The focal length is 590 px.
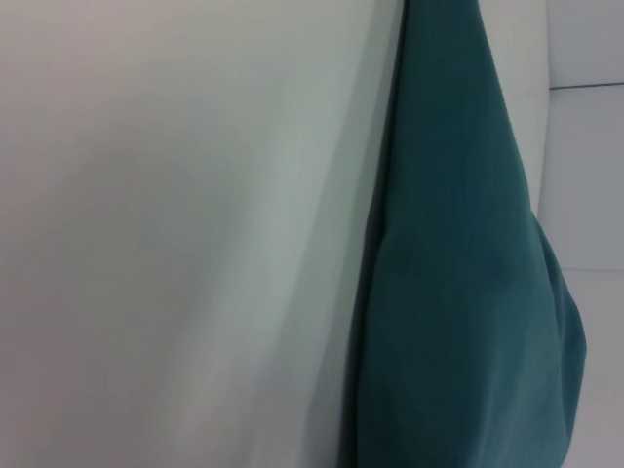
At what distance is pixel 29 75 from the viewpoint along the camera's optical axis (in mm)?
91

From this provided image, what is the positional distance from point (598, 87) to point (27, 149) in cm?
115.1

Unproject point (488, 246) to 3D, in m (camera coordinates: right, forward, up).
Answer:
(0.066, 0.215, -0.003)

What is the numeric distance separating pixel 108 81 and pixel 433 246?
0.141 metres

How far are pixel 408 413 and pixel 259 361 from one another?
0.068 meters

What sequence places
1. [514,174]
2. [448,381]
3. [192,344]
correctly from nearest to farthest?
[192,344] < [448,381] < [514,174]

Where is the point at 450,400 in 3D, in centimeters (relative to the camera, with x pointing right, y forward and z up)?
(4.7, 19.5, -5.3)

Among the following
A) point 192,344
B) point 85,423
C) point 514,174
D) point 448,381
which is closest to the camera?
point 85,423

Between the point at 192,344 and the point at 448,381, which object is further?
the point at 448,381

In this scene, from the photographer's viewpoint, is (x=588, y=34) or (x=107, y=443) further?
(x=588, y=34)

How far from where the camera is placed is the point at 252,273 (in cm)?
15.2

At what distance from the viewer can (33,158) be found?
93 millimetres

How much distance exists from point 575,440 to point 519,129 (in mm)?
408

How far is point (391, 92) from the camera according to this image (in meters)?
0.251

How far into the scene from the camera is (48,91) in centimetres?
9.5

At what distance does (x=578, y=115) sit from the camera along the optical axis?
1053 millimetres

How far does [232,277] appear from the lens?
0.145m

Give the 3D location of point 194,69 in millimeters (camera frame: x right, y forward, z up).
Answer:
(-24, 128, 36)

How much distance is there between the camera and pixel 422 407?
0.650 feet

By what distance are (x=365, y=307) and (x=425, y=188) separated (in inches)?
2.02

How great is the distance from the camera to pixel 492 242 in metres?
0.216

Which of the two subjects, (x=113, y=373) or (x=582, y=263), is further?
(x=582, y=263)
